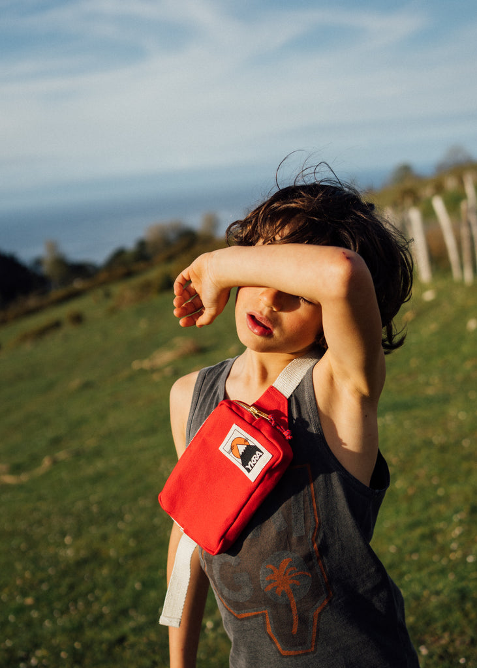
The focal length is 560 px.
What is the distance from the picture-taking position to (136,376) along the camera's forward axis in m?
20.6

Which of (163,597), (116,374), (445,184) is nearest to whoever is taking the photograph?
(163,597)

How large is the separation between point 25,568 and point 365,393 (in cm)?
821

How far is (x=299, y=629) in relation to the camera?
5.54ft

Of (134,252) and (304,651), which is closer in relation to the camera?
(304,651)

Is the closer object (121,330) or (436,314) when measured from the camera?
(436,314)

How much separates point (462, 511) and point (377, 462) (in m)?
5.01

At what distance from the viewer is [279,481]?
66.7 inches

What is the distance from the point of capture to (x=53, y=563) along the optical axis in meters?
8.25

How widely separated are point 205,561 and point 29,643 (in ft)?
17.9

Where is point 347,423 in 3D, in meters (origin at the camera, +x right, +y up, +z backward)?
(0.33, -0.27, -1.71)

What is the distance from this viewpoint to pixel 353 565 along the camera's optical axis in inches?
66.6

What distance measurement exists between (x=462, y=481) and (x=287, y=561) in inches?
232

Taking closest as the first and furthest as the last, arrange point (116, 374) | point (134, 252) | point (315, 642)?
1. point (315, 642)
2. point (116, 374)
3. point (134, 252)

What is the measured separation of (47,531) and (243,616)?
906 centimetres

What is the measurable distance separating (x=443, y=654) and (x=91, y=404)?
52.9 ft

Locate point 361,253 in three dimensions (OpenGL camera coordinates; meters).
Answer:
(0.38, 0.25, -1.73)

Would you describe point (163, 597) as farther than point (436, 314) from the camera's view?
No

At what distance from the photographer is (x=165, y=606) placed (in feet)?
6.47

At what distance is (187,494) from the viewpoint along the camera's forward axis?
1.79 m

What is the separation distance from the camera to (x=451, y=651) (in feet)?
13.6

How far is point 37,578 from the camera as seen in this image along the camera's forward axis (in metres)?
7.84

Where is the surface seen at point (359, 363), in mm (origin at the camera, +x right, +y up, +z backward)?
(337, -81, -1572)
